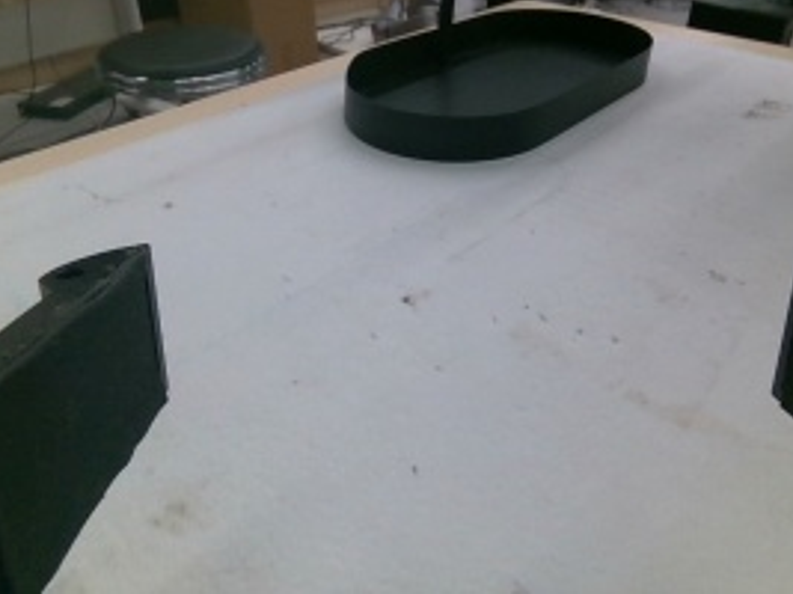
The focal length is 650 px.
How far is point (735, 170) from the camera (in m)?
0.39
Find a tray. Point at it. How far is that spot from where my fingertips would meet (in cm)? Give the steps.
Where the fingertips would meet: pixel (462, 274), depth ≈ 11.2 cm
Tray: pixel (607, 84), depth ≈ 46.4 cm
Forward = object depth - fingertip depth = 46.4 - 11.2 = 35.2 cm
Right of the fingertips ≈ 13.9 cm
Down from the fingertips ≈ -11.6 cm
Straight-line distance = √(forward² + right² + down²) = √(35.2² + 13.9² + (-11.6)²) = 39.6 cm
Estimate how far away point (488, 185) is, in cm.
37.4
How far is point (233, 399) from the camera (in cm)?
23.1
